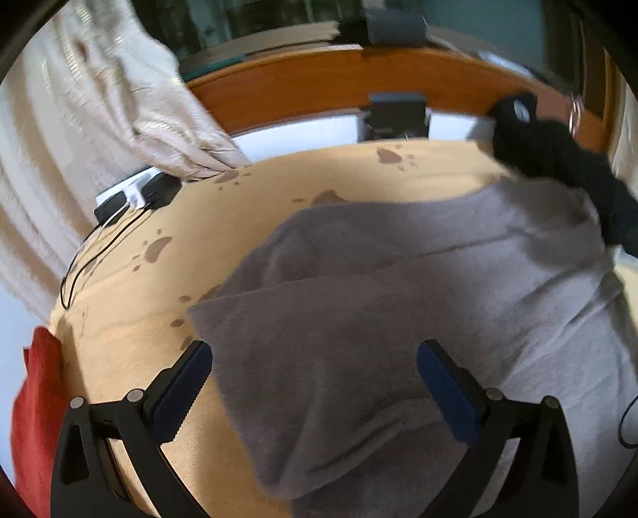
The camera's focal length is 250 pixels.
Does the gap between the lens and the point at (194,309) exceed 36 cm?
No
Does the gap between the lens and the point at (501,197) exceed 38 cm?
No
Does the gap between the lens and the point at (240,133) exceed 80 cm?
No
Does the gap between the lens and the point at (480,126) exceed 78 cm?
No
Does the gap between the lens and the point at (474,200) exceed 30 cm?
No
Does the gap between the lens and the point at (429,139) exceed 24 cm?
Yes
